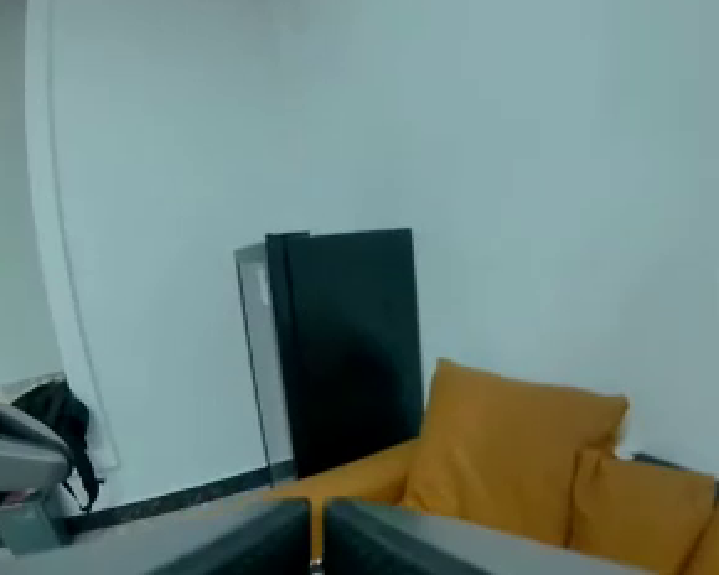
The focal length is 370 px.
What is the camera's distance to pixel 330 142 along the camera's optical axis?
1.182m

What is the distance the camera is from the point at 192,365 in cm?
125.3

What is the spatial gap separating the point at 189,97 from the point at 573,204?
50.20 inches

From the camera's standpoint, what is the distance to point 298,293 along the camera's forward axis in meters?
0.821

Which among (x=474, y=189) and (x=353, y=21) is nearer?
(x=474, y=189)

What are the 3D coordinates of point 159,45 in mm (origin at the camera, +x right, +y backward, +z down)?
(-708, -1148, -916)

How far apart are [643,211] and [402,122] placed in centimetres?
59.3

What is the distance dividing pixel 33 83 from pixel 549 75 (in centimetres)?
154.0

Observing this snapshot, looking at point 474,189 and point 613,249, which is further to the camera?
point 474,189

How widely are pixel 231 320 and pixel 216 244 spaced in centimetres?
28.7

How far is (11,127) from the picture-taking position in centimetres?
96.9

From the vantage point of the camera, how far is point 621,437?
540mm

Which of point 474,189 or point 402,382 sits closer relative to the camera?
point 474,189

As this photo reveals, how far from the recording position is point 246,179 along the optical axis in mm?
1325

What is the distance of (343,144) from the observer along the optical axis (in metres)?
1.122

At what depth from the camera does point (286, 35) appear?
1332 mm

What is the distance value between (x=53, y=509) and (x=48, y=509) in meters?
0.040

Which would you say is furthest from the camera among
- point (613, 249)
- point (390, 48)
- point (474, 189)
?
point (390, 48)

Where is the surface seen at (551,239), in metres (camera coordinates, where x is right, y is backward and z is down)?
(0.340, -0.641, -0.087)

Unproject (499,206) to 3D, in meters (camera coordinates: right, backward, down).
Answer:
(0.276, -0.725, -0.159)

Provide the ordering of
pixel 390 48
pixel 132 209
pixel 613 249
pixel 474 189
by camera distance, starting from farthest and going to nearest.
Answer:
pixel 132 209, pixel 390 48, pixel 474 189, pixel 613 249

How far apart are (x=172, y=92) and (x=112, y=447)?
1332 mm

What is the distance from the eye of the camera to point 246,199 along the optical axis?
1327 millimetres
